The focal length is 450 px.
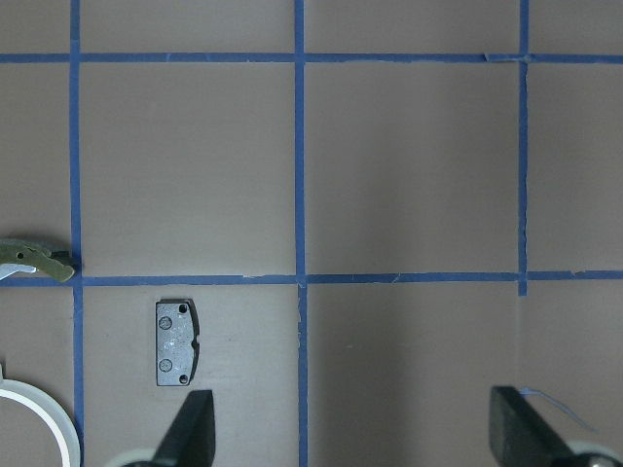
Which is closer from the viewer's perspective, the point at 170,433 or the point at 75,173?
the point at 170,433

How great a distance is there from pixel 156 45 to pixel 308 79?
6.51 inches

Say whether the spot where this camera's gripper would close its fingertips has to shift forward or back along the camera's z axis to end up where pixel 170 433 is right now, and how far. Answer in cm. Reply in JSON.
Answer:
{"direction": "back", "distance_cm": 4.2}

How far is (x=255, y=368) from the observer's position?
1.595ft

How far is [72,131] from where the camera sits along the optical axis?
0.48 meters

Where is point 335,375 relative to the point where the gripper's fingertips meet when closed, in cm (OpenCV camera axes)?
(0.9, 9.6, 32.8)

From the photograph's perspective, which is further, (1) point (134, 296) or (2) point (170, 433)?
(1) point (134, 296)

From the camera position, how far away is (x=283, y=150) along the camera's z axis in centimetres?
48.4

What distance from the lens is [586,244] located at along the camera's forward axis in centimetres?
49.5

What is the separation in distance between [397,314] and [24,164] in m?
0.43

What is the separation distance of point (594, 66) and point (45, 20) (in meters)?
0.59

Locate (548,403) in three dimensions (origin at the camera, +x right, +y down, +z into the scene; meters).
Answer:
(0.257, 0.189, 0.497)

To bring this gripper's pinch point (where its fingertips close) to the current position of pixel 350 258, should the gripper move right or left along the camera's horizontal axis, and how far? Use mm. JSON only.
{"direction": "right", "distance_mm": 26}

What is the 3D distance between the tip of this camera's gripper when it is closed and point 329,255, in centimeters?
32.8

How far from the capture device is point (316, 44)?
483 millimetres

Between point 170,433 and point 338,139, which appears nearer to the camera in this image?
point 170,433

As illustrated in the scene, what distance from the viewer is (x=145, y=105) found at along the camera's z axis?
47.9cm

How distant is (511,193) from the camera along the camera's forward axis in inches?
19.37

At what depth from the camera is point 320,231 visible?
486 millimetres

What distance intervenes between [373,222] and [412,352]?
0.15 metres

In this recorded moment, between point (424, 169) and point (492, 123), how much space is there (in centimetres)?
9.0

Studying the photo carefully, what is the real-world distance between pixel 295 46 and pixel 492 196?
0.27 metres

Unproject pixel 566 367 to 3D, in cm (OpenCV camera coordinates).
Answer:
(27.7, 14.9, 49.7)

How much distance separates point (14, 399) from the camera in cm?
45.7

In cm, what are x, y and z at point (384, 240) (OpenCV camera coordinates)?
(7.5, 0.9, 48.9)
